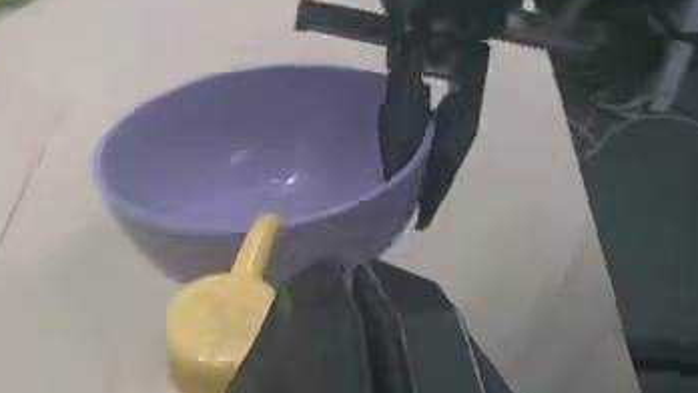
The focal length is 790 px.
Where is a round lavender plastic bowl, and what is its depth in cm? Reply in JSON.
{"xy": [235, 147], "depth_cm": 37.0}
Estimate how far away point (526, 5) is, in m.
0.308
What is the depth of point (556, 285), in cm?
44.3
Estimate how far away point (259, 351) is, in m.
0.077
